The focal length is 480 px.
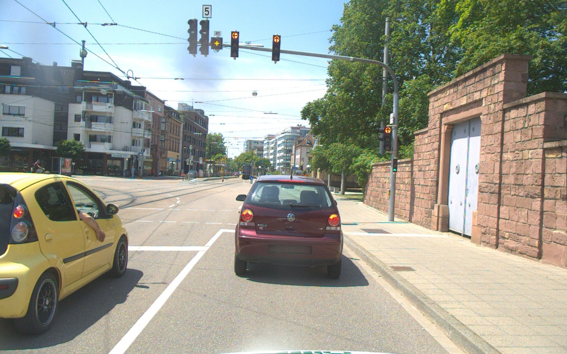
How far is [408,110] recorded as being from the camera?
2359 cm

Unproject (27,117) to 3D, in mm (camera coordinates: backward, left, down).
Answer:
(-65398, 35800, -7414)

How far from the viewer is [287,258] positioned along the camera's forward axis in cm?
663

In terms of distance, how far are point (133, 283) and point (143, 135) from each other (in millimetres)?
74328

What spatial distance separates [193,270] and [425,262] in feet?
12.4

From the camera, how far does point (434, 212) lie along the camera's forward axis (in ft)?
45.5

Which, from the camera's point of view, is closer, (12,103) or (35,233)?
(35,233)

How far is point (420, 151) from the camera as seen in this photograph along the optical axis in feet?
51.2

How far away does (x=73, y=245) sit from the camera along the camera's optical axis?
503cm

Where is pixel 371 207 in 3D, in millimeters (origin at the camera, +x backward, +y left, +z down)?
(-22379, -3906, 1482)

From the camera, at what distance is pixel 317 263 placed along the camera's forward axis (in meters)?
6.75

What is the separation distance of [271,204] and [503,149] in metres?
5.54

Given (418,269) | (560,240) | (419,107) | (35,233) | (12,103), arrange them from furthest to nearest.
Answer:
(12,103) → (419,107) → (560,240) → (418,269) → (35,233)

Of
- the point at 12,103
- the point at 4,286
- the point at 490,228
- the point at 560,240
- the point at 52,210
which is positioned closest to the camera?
the point at 4,286

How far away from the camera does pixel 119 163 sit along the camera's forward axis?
73.5m

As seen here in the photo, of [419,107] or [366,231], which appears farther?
[419,107]

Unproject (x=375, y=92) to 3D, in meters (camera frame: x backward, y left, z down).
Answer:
(-26.42, -4.82, -4.34)

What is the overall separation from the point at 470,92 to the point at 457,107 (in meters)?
1.07

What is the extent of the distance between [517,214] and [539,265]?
5.46 ft

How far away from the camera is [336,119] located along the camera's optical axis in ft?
90.1

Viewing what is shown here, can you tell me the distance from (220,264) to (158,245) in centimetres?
236

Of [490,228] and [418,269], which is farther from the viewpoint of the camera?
[490,228]

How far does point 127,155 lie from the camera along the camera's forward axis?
72.2 metres
